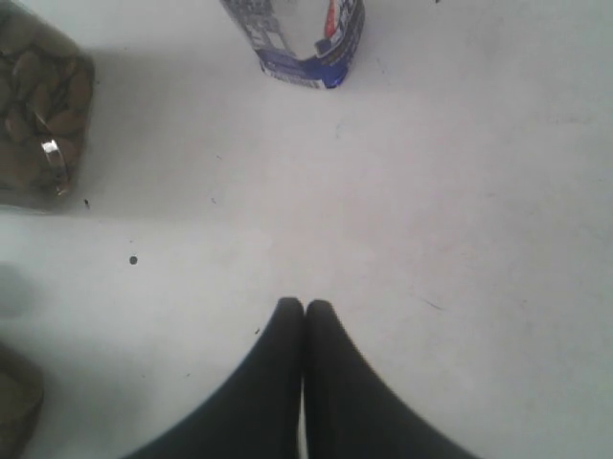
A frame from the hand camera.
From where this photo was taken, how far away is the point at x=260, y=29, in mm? 181 mm
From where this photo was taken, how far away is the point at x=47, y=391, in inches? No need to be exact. 10 in
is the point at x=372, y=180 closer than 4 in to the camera No
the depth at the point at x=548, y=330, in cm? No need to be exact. 19 cm
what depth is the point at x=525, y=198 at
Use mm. 204 mm
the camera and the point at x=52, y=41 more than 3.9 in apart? Yes
